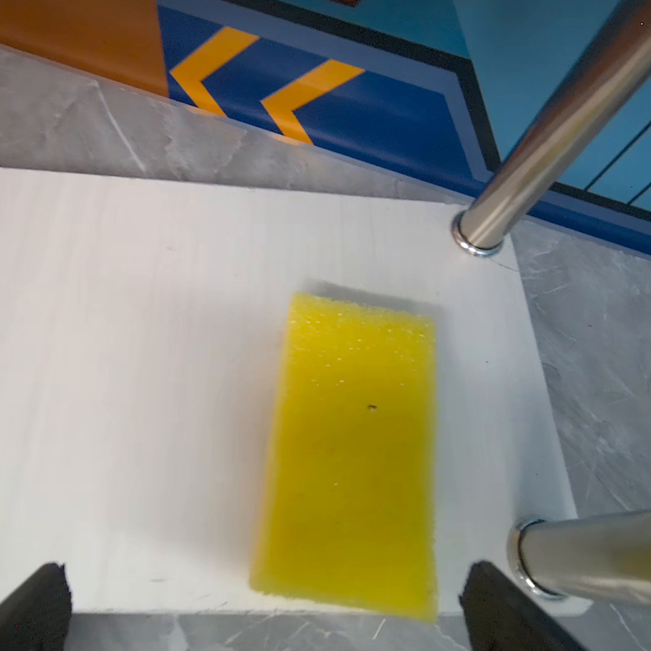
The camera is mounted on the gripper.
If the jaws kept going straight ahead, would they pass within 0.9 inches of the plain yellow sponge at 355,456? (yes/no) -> no
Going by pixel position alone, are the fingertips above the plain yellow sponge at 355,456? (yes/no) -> no
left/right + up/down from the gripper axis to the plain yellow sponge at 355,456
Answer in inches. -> 1.3 to the right; 0.9 down
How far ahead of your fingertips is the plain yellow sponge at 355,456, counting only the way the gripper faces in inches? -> 2.6
